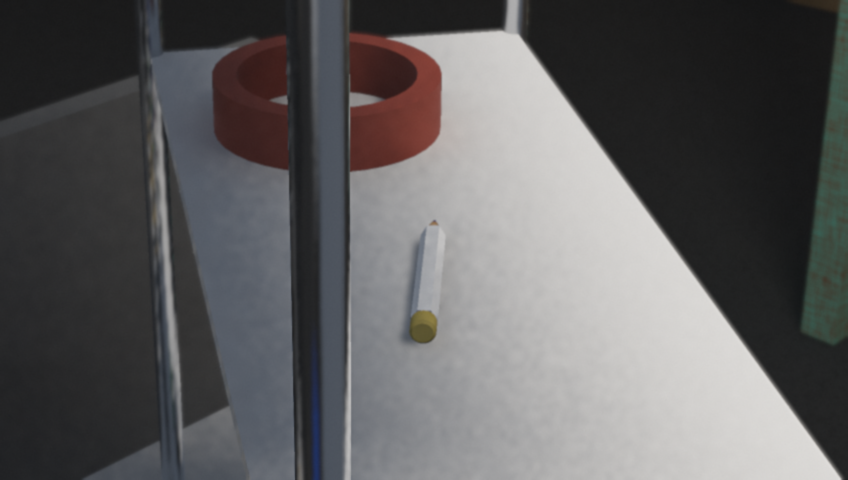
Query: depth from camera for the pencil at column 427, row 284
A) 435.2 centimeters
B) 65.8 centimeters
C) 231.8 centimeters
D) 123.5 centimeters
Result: B) 65.8 centimeters
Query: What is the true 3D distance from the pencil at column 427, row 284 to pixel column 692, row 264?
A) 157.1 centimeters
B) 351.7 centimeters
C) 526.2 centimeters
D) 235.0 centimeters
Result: D) 235.0 centimeters
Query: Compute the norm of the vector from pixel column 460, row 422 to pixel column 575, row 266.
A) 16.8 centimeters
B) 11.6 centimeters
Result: B) 11.6 centimeters
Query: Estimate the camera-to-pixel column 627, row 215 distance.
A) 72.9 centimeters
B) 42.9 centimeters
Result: A) 72.9 centimeters
